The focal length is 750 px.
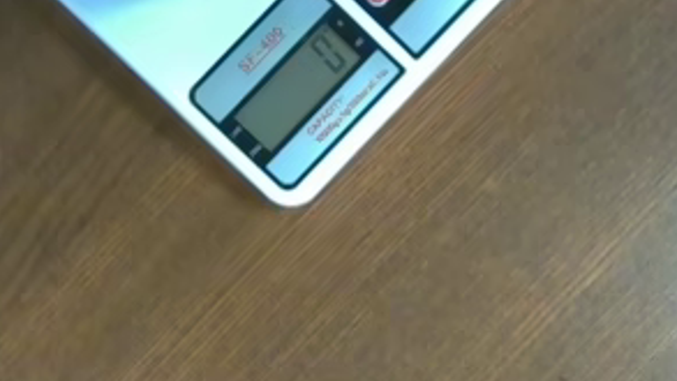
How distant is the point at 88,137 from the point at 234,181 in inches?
2.55

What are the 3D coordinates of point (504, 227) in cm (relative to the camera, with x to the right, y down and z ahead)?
(6.9, 1.6, 30.7)

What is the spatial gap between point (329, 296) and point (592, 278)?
0.108m

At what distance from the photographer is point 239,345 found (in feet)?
0.998

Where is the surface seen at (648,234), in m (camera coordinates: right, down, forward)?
(0.127, 0.018, 0.304)

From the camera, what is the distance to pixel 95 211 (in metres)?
0.316

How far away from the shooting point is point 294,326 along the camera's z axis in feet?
0.999

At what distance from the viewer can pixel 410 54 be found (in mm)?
305

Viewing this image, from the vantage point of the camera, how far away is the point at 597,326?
0.299 metres

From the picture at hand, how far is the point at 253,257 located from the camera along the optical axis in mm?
310

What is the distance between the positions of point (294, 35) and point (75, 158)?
4.18 inches

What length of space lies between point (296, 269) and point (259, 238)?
20 millimetres

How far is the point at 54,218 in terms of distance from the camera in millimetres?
317

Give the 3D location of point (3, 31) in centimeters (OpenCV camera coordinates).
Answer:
(-14.3, -6.7, 33.2)

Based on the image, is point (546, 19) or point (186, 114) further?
point (546, 19)

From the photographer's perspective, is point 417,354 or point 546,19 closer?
point 417,354

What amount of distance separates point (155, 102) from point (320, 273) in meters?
0.100

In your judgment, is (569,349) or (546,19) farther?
(546,19)

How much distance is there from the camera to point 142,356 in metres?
0.305

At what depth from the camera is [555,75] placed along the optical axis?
31.7cm

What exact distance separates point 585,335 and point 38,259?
228mm
